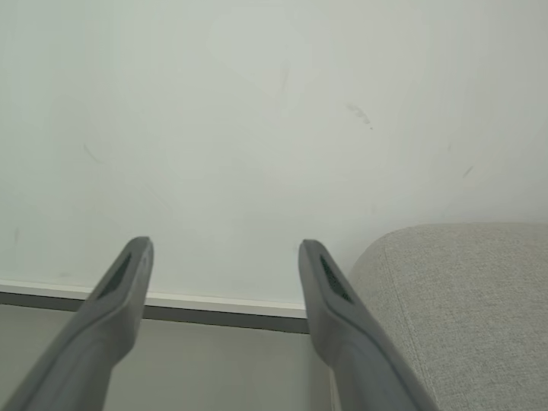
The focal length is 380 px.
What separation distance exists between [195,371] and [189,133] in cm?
42.0

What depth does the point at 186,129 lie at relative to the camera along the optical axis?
22.28 inches

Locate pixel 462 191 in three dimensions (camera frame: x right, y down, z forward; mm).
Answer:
(276, -20, 585)

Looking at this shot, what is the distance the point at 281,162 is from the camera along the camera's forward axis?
1.907ft

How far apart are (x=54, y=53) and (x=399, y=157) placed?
1.739 feet

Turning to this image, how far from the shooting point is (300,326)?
72.8 centimetres

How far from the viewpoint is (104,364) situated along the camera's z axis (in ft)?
0.238

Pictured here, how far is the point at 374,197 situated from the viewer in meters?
0.598

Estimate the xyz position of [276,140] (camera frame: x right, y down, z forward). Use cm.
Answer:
(0.2, -9.7, 56.6)

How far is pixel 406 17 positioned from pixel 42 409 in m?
0.543

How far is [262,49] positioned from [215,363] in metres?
0.534

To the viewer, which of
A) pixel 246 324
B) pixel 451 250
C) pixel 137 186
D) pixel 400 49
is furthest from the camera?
pixel 246 324

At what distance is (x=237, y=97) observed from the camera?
540 millimetres

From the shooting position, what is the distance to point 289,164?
58.1 cm

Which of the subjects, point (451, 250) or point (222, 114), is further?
point (222, 114)

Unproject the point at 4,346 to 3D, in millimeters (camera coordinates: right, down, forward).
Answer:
(-540, 283, 667)

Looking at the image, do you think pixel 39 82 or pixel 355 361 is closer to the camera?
pixel 355 361

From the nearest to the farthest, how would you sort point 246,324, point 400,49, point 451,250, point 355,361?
point 355,361
point 451,250
point 400,49
point 246,324

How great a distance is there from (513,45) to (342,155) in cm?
24.2

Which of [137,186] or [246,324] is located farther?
[246,324]

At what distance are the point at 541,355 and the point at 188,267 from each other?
0.545 meters

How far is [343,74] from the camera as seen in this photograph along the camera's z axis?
0.519 meters

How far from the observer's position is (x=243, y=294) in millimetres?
711
